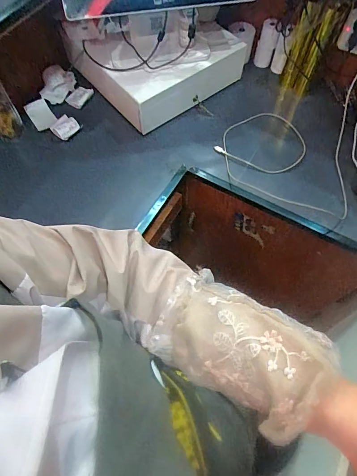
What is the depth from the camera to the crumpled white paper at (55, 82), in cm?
86.1
